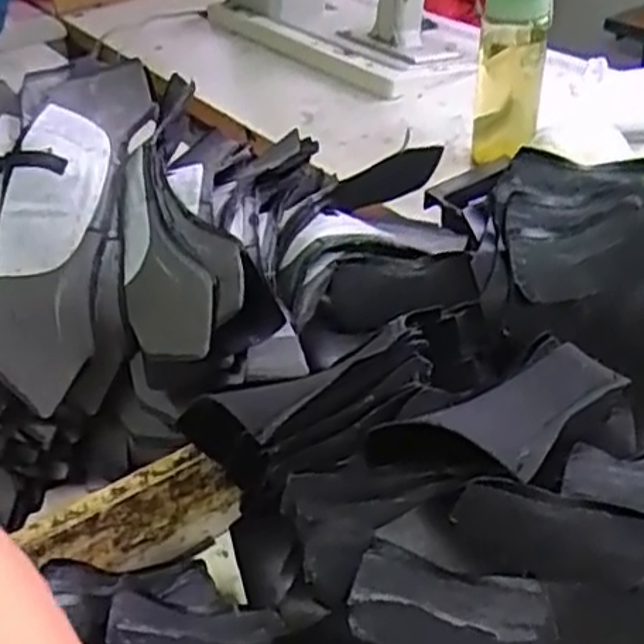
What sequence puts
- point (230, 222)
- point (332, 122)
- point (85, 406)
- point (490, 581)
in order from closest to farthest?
point (490, 581) → point (85, 406) → point (230, 222) → point (332, 122)

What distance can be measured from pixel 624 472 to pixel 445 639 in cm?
15.6

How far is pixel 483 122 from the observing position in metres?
1.051

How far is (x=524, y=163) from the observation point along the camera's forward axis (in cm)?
67.4

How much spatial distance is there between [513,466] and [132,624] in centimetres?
24.4

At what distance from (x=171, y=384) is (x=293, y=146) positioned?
31.4 cm

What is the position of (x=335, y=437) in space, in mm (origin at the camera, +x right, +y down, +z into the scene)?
(9, 75, 539)

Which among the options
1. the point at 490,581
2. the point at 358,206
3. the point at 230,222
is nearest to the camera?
the point at 490,581

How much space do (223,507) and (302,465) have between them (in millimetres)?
98

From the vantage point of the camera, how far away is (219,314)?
537 millimetres

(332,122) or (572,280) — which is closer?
(572,280)

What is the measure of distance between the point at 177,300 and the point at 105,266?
0.068 m

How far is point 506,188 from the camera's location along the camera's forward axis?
25.86 inches

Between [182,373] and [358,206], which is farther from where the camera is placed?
[358,206]

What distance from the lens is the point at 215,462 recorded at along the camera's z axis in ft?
1.865

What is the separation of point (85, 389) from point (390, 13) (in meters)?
1.064

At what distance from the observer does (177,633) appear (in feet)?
1.615

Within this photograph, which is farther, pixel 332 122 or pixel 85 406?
pixel 332 122

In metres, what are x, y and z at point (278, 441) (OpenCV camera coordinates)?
(-0.027, 0.075, 0.518)

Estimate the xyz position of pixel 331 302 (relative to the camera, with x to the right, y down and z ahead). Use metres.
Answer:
(0.007, -0.015, 0.629)

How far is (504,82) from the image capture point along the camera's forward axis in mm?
1037

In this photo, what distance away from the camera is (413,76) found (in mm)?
1325

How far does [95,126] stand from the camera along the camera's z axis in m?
0.620
